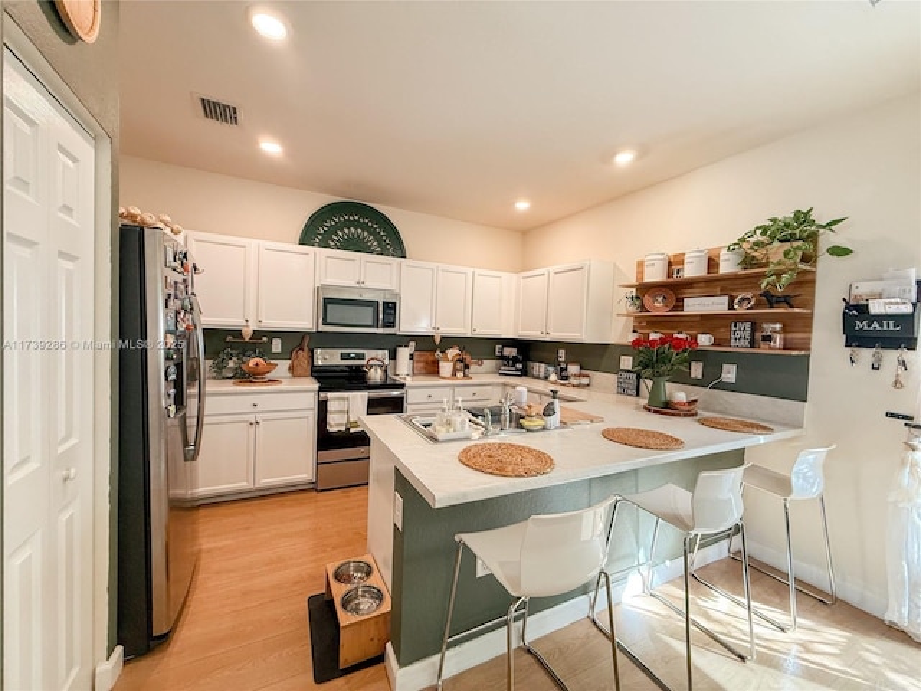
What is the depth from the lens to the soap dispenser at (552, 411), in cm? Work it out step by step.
Opposite edges: (551, 389), (552, 429)
Physical span across the view ≈ 21.7 cm
Span in pixels = √((552 − 551)² + (429 − 389)²) = 40 px
Focal length ≈ 370 px
Depth = focal length × physical span / span in pixels = 370 × 21.7 / 40 = 200.7 cm
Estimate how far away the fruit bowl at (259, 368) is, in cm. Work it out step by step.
Opposite edges: (241, 365), (277, 365)
Physical span across the view ≈ 30.6 cm
Span in pixels = 277 − 241 = 36 px
Depth = focal length × physical span / span in pixels = 370 × 30.6 / 36 = 314.5 cm
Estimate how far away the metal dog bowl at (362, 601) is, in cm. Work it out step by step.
Opposite edges: (341, 599), (383, 599)
Physical span across the view ≈ 19.6 cm
Span in pixels = 383 − 341 = 42 px
Depth = focal length × physical span / span in pixels = 370 × 19.6 / 42 = 172.7 cm
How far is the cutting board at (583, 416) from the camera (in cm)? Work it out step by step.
Opposite edges: (560, 410), (602, 422)
Physical span across the view ≈ 27.8 cm
Span in pixels = √((602 − 560)² + (422 − 410)²) = 44 px
Depth = focal length × physical span / span in pixels = 370 × 27.8 / 44 = 233.8 cm
